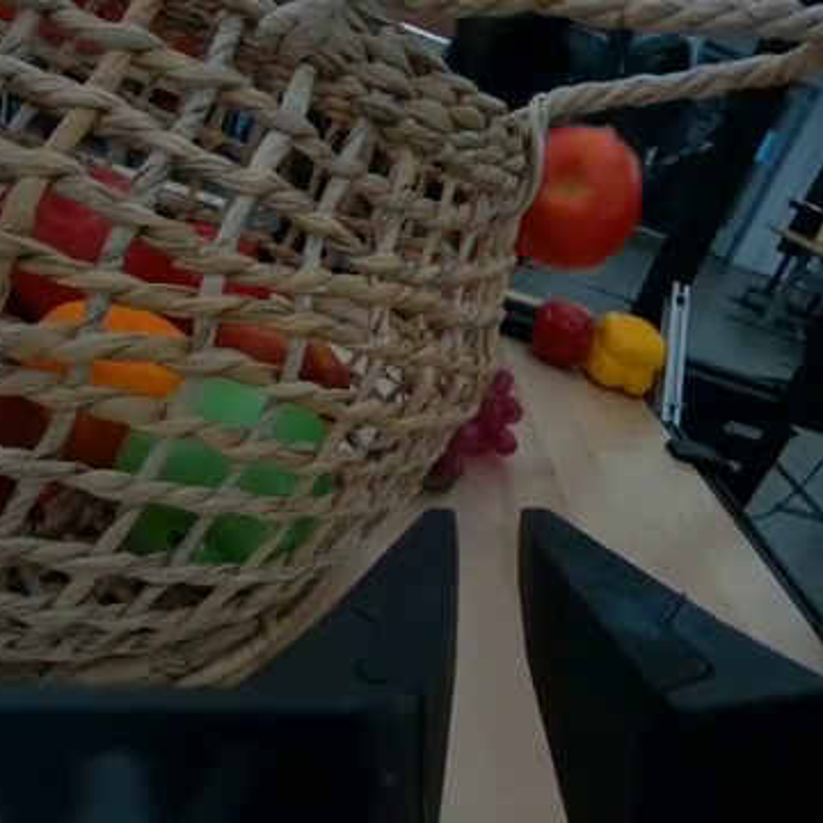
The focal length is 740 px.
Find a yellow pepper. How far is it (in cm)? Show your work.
Position in the image: (629, 346)
Edge pixels: (594, 343), (661, 364)
Apparent size = sqrt((661 - 594)^2 + (364 - 343)^2) = 70 px
Actual size: about 6.9 cm
Depth = focal length * actual size / apparent size = 740 * 6.9 / 70 = 72.9 cm
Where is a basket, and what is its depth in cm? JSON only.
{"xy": [273, 149], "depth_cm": 20.0}
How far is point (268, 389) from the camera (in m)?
0.21
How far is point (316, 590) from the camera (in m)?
0.32
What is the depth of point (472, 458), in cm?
47.8
